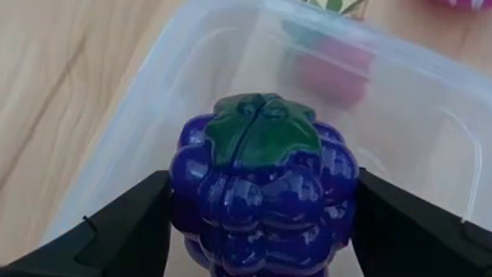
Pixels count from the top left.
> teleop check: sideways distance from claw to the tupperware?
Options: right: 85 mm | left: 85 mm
right: 85 mm
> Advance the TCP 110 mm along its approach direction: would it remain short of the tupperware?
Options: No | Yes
No
